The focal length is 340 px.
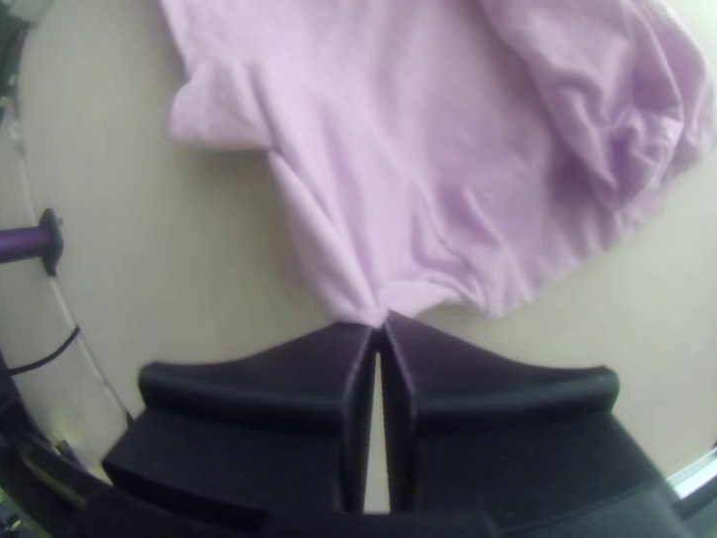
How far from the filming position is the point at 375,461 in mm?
190

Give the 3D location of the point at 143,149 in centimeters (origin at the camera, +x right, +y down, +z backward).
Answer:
(-14.2, -7.2, -18.2)

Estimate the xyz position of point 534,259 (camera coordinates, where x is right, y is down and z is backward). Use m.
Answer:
(0.080, -0.003, -0.142)

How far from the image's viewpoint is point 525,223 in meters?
0.139

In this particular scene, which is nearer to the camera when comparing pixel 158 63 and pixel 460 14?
pixel 460 14

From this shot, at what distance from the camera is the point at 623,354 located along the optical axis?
0.151 m

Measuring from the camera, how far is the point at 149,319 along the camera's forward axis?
20.5 cm

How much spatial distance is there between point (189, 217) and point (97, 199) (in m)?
0.101

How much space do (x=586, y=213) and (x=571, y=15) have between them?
0.093 m

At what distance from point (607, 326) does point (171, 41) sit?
321mm

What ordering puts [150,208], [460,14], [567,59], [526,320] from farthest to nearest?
[150,208]
[526,320]
[460,14]
[567,59]

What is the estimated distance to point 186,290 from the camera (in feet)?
0.632

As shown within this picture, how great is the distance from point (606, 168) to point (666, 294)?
0.095 meters

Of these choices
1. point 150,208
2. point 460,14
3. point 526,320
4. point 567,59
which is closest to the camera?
point 567,59

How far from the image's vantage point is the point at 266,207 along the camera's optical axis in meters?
0.172

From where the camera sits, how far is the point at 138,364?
21.7cm

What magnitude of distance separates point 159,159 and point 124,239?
0.064 metres

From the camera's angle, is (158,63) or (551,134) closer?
(551,134)

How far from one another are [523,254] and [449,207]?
0.040m

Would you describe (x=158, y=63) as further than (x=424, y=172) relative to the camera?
Yes

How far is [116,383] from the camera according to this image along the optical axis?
23.1 cm

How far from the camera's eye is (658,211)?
13.3cm

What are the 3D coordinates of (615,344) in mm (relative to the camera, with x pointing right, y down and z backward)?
(144, 48, -151)
